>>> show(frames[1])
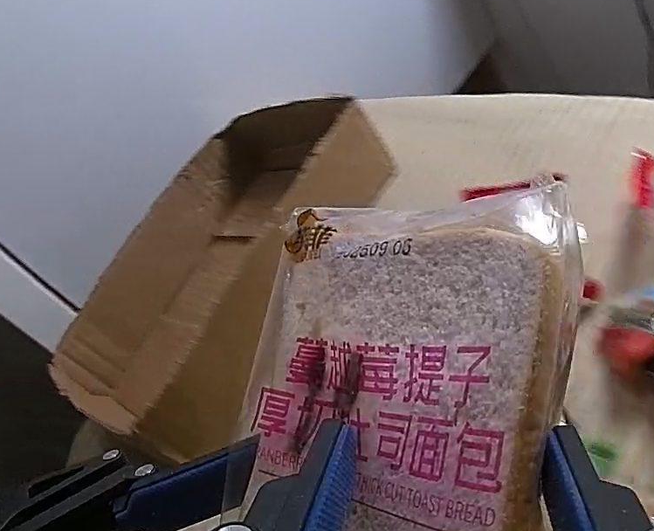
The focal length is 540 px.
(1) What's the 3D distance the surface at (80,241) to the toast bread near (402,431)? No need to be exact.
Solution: Somewhere around 38 cm.
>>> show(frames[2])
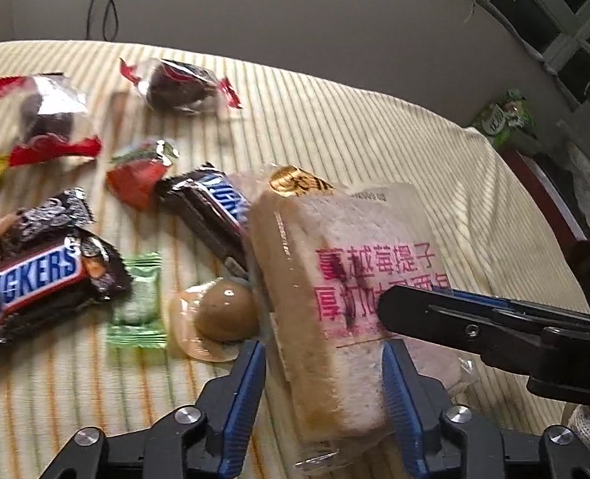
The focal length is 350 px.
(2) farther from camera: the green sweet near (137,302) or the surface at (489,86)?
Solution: The surface at (489,86) is the more distant one.
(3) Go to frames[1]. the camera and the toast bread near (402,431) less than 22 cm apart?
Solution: yes
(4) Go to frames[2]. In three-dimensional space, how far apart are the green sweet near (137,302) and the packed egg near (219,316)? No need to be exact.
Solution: Around 4 cm.
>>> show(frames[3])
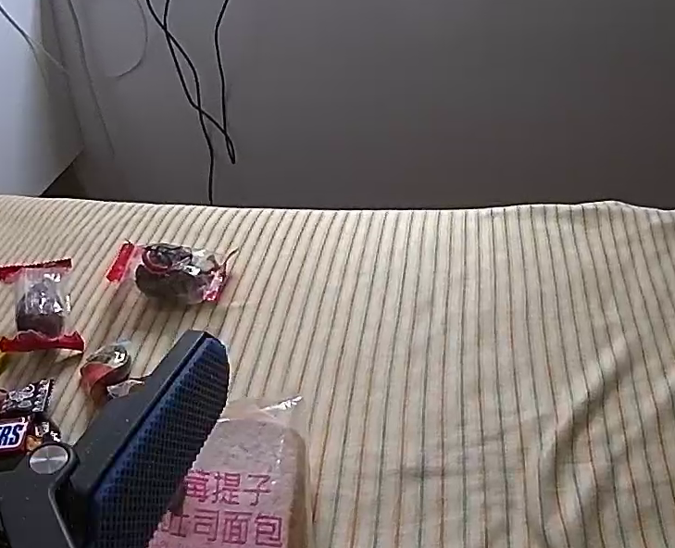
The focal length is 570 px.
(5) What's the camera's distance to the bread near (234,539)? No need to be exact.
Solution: 19 cm from the camera.
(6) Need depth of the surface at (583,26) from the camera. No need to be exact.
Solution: About 56 cm from the camera.
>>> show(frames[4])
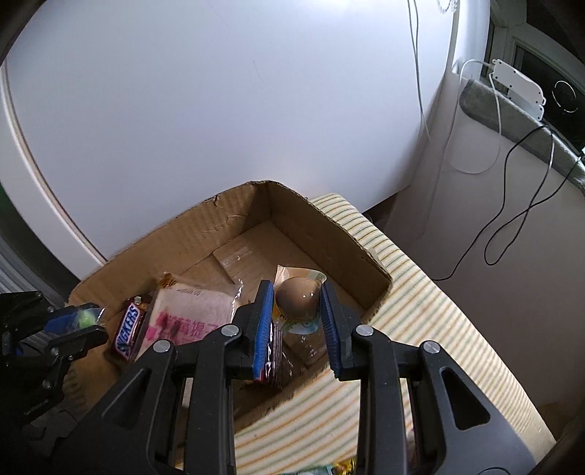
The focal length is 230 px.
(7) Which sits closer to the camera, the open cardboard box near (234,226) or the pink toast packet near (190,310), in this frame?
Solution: That's the pink toast packet.
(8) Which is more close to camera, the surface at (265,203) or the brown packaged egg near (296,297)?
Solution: the brown packaged egg near (296,297)
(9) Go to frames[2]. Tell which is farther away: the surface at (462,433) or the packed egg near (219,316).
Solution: The packed egg near (219,316) is deeper.
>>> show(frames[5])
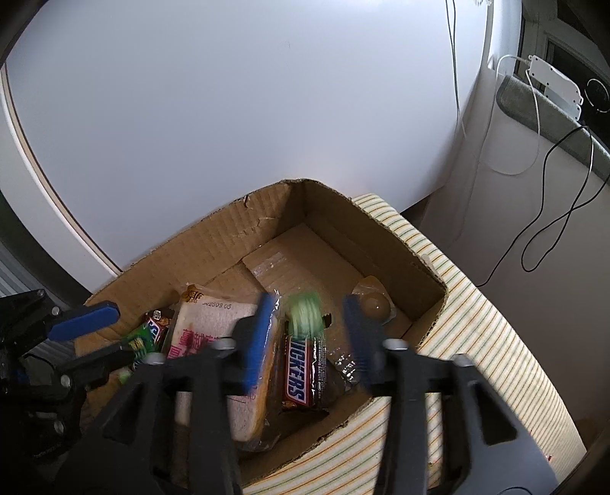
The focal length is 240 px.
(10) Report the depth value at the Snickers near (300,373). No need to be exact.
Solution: About 14 cm.
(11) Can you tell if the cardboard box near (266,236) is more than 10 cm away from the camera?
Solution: yes
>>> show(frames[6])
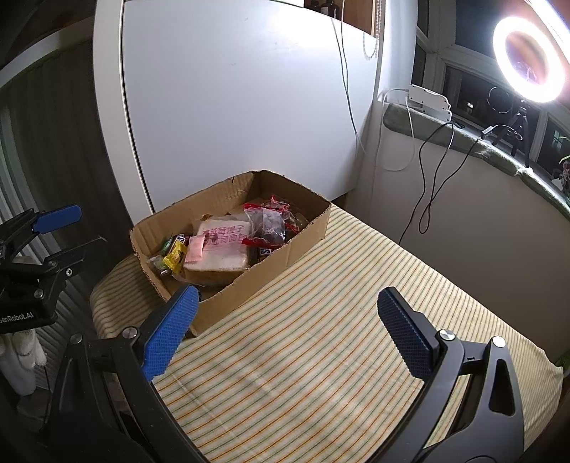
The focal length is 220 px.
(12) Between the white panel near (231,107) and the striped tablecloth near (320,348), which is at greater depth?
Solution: The white panel is more distant.
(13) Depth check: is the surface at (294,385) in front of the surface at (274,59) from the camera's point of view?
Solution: yes
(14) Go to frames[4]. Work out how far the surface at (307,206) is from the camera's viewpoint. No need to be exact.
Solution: 20 cm.
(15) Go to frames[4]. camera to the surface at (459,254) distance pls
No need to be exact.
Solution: 46 cm.
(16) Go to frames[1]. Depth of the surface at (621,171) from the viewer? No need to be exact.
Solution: I'd say 26 cm.
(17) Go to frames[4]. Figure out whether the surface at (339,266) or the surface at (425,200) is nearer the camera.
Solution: The closer one is the surface at (339,266).
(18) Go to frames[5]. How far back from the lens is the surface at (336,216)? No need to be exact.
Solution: Somewhere near 21 cm.
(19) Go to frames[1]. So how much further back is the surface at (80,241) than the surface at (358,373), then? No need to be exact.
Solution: 29 cm.
